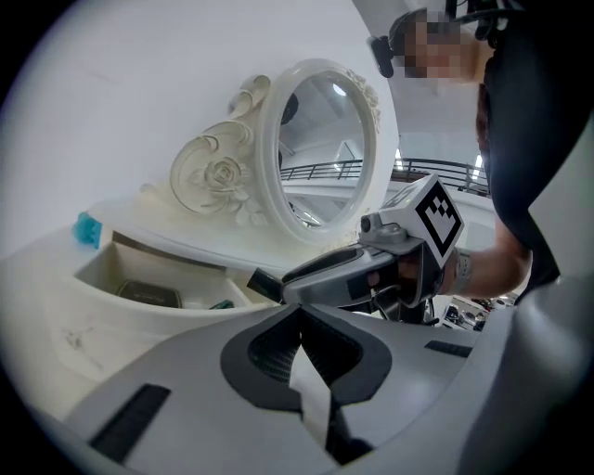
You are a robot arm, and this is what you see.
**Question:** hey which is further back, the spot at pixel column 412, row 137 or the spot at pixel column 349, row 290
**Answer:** My answer is the spot at pixel column 412, row 137.

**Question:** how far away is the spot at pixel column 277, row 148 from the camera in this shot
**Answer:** I'd estimate 0.258 meters.

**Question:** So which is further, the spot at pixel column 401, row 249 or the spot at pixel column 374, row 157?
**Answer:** The spot at pixel column 374, row 157 is further.

